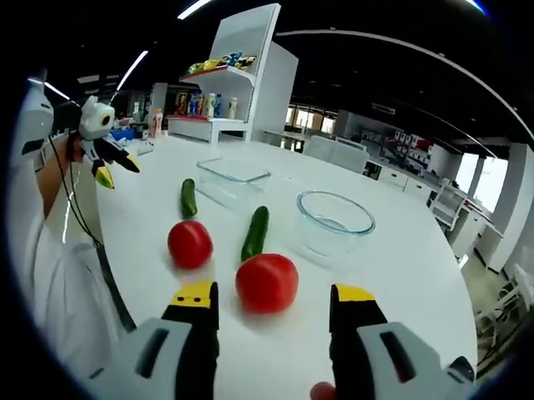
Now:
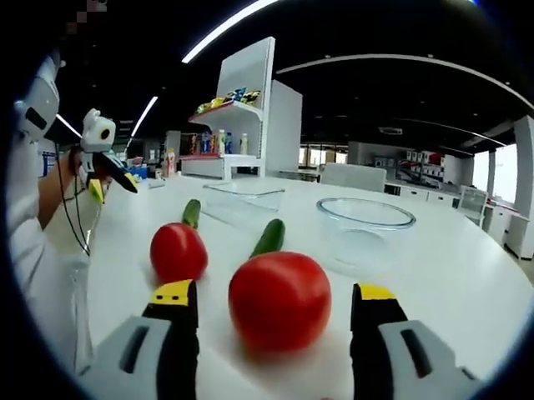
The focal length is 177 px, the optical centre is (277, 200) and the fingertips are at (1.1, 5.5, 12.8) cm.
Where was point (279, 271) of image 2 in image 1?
[270, 271]
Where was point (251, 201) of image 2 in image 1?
[240, 185]
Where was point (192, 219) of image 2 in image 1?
[192, 204]
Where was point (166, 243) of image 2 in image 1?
[182, 240]
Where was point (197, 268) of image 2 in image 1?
[206, 255]
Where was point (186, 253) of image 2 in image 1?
[199, 247]
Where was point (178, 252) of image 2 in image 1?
[193, 247]
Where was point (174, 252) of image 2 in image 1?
[190, 247]
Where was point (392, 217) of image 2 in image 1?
[357, 221]
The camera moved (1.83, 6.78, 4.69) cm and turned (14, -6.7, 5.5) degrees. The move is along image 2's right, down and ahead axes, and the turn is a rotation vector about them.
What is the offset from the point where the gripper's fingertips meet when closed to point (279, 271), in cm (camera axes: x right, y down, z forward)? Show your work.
In image 1: (270, 271)
Lens distortion: too large to triangulate
Estimated depth ≈ 9.8 cm
Right of the camera ≈ 0.2 cm
Down from the camera ≈ 4.2 cm
From the fingertips = (right, down, depth) - fingertips = (0.2, 4.2, 9.8) - (1.1, 5.5, 12.8) = (-0.9, -1.3, -3.0) cm
Between the fingers? maybe
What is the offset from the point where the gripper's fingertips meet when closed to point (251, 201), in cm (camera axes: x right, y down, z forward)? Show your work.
In image 1: (240, 185)
Lens distortion: small
Without the rotation = (240, 185) rotated by (-14, 6.7, -5.5) degrees = (262, 231)
Disparity in y = 231 - 201 = 30 px
Pixels from centre = 231 - 200 = 31 px
Depth = (focal length * move down - pixels from centre * move ahead) / disparity = (177 * 6.78 - 31 * 4.69) / 30 = (1200.06 - 145.39) / 30 = 1054.67 / 30 = 35.2 cm
Right of the camera = (x - centre x) * depth / focal length = (251 - 277) * 35.2 / 177 = -5.2 cm
Down from the camera = (y - centre y) * depth / focal length = (201 - 200) * 35.2 / 177 = 0.2 cm
From the fingertips = (right, down, depth) - fingertips = (-5.2, 0.2, 35.2) - (1.1, 5.5, 12.8) = (-6.3, -5.3, 22.4) cm
Between the fingers? no
